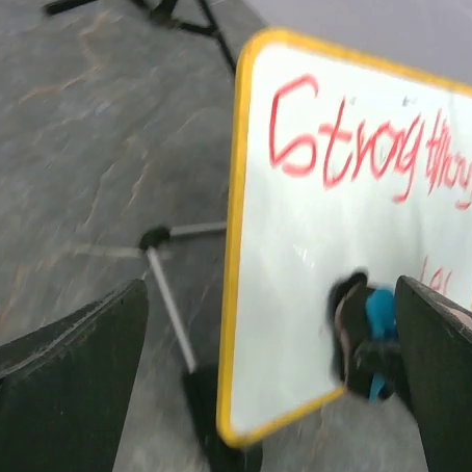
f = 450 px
Is the whiteboard located at (367,151) on the gripper's right or left side?
Right
How far away from the viewer does the whiteboard located at (367,151) sit? Report lengths in inches.
10.4 in
